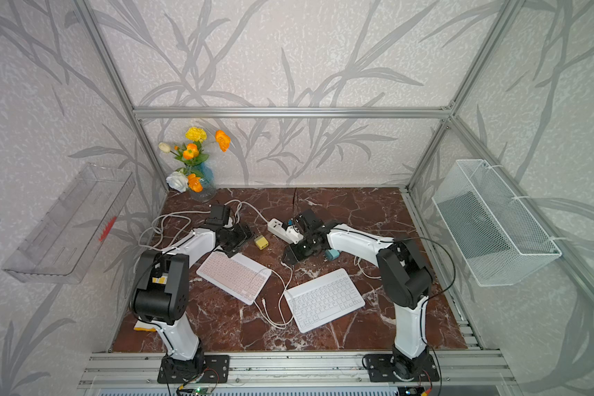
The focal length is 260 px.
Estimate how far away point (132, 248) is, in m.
1.004
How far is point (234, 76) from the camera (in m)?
0.882
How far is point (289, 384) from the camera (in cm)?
73.7
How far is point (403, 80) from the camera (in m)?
0.899
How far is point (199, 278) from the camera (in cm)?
93.9
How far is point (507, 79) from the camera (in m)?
0.758
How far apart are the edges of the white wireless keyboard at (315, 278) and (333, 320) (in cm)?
14.7
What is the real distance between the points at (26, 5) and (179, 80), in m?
0.385
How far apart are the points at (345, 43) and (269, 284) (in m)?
0.841
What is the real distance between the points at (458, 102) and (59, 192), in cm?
129.5
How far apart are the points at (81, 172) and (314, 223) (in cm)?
69.4
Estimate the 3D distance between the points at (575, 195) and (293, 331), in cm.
79.9
